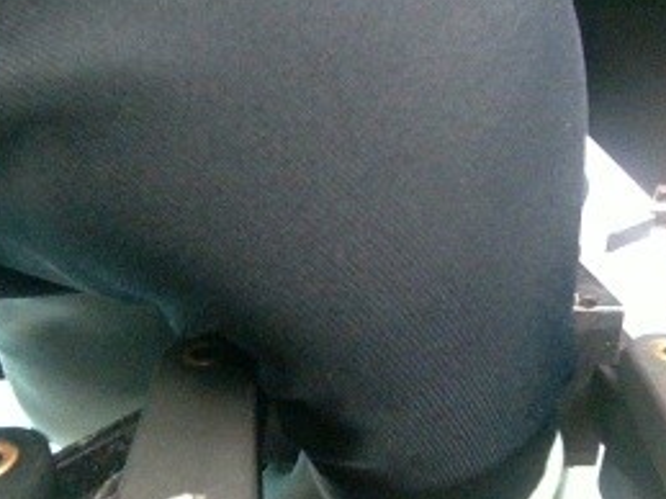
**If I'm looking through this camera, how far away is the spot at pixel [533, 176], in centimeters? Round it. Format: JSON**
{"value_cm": 7}

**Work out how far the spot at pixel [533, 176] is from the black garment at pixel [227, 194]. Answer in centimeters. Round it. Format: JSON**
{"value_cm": 4}

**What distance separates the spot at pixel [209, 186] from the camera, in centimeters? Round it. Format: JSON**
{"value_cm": 6}

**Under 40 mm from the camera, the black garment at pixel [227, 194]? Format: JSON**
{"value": false}

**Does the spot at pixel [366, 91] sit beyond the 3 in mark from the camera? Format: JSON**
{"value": false}

